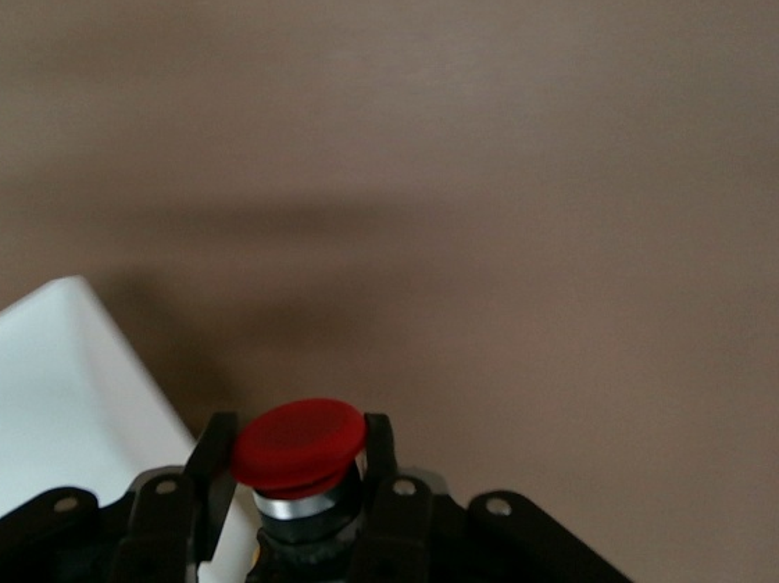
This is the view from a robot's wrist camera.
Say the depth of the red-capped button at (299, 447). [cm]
13.8 cm
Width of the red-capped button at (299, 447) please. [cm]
3.5 cm
